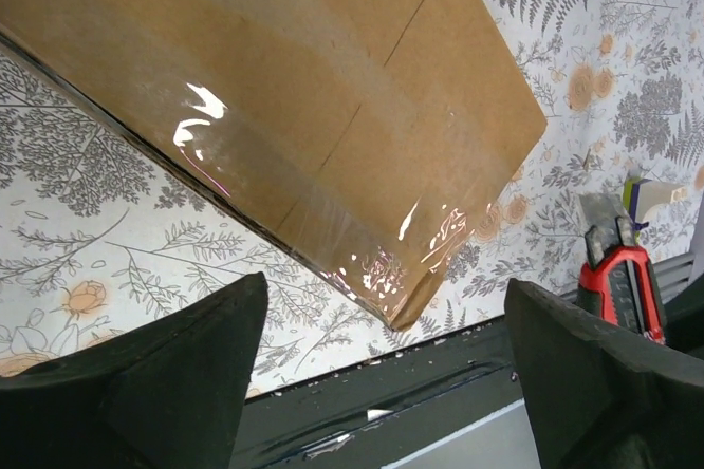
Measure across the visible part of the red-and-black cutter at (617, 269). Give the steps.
Physical span ≈ 2.8 cm
Endpoints: (581, 269), (651, 269)
Span in the image = 651 − 581 = 70 px
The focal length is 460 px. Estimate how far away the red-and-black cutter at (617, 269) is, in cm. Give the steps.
Distance from the camera = focal length × physical span ÷ span in the image = 460 × 2.8 ÷ 70 = 18.4 cm
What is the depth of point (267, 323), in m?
0.326
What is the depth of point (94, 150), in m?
0.238
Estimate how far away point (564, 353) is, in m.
0.099
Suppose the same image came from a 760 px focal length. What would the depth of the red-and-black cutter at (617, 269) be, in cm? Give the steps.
Distance from the camera = focal length × physical span ÷ span in the image = 760 × 2.8 ÷ 70 = 30.4 cm
